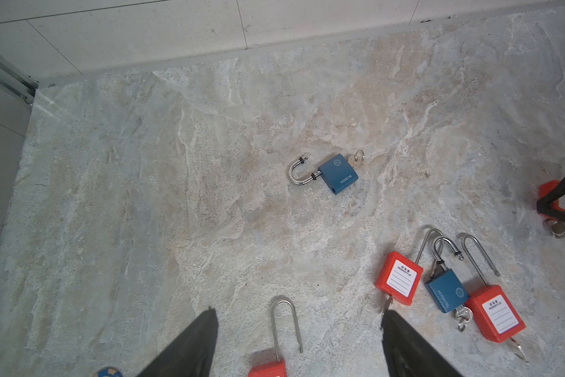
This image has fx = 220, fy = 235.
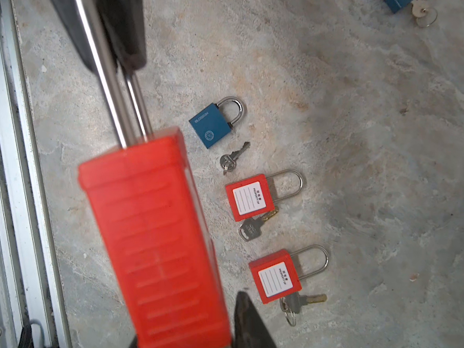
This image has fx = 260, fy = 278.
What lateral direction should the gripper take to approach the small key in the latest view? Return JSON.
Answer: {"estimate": "right"}
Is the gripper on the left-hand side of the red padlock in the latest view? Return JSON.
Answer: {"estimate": true}
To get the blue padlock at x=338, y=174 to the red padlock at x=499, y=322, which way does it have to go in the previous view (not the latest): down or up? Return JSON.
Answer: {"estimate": "down"}
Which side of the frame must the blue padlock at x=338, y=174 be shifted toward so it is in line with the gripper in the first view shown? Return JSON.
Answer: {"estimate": "left"}
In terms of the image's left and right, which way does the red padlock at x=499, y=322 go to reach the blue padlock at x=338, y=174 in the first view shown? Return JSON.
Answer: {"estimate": "left"}
